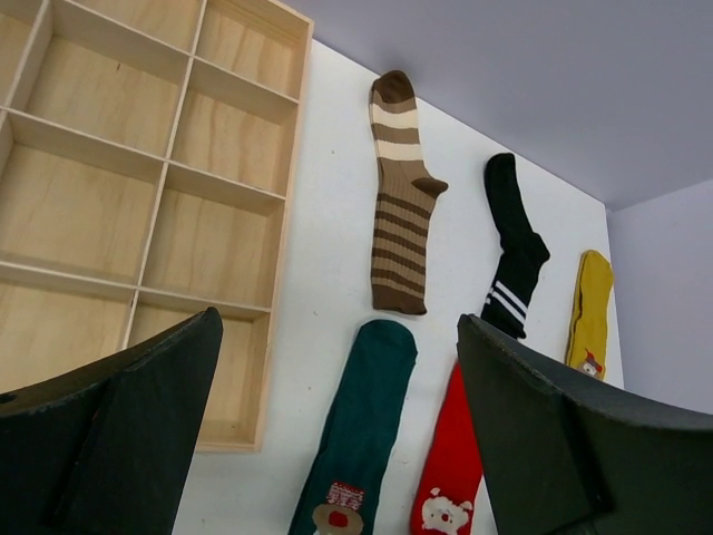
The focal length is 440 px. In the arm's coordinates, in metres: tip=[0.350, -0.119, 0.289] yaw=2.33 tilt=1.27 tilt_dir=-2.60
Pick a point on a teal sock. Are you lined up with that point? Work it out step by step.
Teal sock: at (342, 485)
Going straight down, the gripper lands at: (167, 373)
Error right in the image ≈ 0.172 m
Error up in the image ≈ -0.095 m
Image right, in the arm's axes = (cos(yaw), sin(yaw)) = (cos(2.33), sin(2.33)) = (-0.688, 0.725)
Image up, in the arm's axes = (-sin(yaw), cos(yaw)) = (-0.725, -0.688)
Move = error right * image right + error up * image up = 0.172 * (-0.688, 0.725) + (-0.095) * (-0.725, -0.688) = (-0.049, 0.190) m
Target = tip + move = (0.350, -0.119) + (-0.049, 0.190) = (0.301, 0.071) m
Length of the move = sqrt((-0.049)^2 + 0.190^2) = 0.196 m
Lined up (within 0.02 m)? 0.196 >= 0.02, so no
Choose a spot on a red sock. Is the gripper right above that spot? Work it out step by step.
Red sock: at (451, 474)
Going straight down, the gripper lands at: (167, 373)
Error right in the image ≈ 0.317 m
Error up in the image ≈ -0.094 m
Image right, in the arm's axes = (cos(yaw), sin(yaw)) = (cos(2.33), sin(2.33)) = (-0.688, 0.725)
Image up, in the arm's axes = (-sin(yaw), cos(yaw)) = (-0.725, -0.688)
Move = error right * image right + error up * image up = 0.317 * (-0.688, 0.725) + (-0.094) * (-0.725, -0.688) = (-0.150, 0.294) m
Target = tip + move = (0.350, -0.119) + (-0.150, 0.294) = (0.200, 0.175) m
Length of the move = sqrt((-0.150)^2 + 0.294^2) = 0.330 m
Lined up (within 0.02 m)? 0.330 >= 0.02, so no
